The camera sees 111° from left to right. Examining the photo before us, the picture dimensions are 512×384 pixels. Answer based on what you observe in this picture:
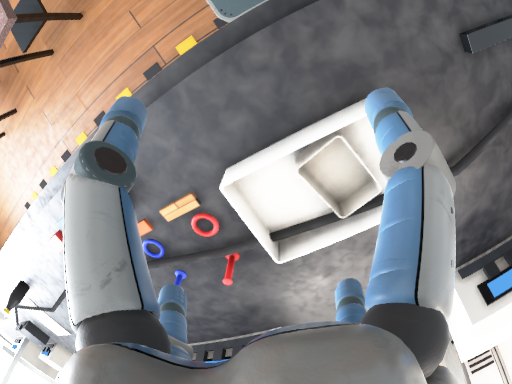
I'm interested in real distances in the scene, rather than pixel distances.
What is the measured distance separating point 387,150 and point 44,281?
118.0cm

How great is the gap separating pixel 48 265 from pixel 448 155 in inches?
46.50

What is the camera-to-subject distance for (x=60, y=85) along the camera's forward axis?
1192 mm

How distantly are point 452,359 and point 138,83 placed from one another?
1914mm

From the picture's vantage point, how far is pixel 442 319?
4.1cm

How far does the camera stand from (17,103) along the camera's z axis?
1.245 metres

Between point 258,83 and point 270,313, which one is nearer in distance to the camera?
point 258,83

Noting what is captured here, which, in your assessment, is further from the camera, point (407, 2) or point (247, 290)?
point (247, 290)

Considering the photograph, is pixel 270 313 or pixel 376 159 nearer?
pixel 376 159

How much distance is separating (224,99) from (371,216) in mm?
326

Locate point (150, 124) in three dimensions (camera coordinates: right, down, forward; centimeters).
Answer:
(-18.5, -11.8, 42.8)

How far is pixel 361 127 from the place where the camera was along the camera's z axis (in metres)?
0.397

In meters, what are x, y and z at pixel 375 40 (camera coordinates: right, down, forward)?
(0.182, -0.231, 0.329)

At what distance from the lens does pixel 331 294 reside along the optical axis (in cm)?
62.9

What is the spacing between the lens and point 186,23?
103.1cm

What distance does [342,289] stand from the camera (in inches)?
6.83

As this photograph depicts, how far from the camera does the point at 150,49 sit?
43.28 inches

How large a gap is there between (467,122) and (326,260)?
41.7 centimetres

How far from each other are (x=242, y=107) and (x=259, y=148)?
75mm

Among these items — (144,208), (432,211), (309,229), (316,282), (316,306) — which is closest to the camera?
(432,211)

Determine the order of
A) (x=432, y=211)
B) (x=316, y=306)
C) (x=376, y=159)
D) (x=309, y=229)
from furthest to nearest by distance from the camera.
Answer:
1. (x=316, y=306)
2. (x=309, y=229)
3. (x=376, y=159)
4. (x=432, y=211)

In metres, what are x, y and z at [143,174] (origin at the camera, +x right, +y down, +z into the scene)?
(-0.219, -0.034, 0.482)

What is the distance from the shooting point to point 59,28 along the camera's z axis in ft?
3.307
